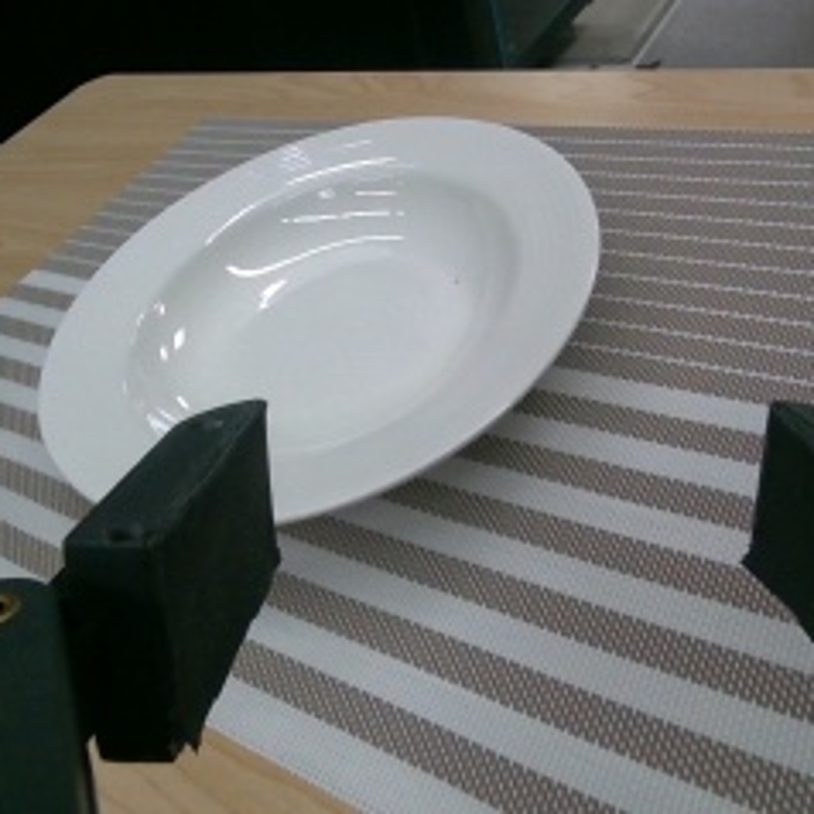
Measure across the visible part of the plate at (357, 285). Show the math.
Real size ≈ 20.1 cm
Edges: (53, 457), (585, 191)
Size in the image = √((585 − 53)² + (457 − 191)²) = 595 px
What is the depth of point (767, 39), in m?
1.710
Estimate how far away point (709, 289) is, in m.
0.267
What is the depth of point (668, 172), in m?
0.318
